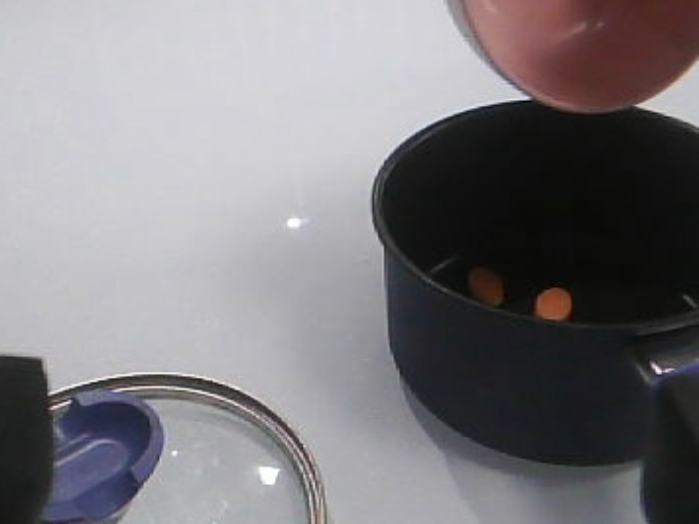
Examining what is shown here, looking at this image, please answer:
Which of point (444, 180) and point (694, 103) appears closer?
point (444, 180)

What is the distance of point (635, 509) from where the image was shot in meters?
0.395

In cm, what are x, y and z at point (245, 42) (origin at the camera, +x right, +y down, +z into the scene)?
(-8.1, -17.0, 74.5)

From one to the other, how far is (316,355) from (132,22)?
42.3 centimetres

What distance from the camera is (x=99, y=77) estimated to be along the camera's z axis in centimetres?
71.1

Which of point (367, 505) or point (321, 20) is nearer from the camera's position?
point (367, 505)

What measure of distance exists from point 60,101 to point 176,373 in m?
0.296

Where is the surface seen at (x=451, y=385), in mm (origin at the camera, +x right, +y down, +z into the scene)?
(43, 52, 412)

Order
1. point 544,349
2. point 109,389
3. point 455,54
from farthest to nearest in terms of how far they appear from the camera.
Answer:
point 455,54 → point 109,389 → point 544,349

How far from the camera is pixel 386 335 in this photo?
485mm

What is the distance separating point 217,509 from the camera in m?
0.410

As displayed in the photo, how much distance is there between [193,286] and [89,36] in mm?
333

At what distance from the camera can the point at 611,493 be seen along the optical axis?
0.402 metres

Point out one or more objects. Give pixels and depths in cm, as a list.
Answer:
- ham (554, 304): 49.3 cm

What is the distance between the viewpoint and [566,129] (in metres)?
0.507

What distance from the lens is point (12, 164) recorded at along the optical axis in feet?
2.051

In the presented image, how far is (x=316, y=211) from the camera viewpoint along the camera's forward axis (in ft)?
1.857

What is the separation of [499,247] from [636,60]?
18.1 cm
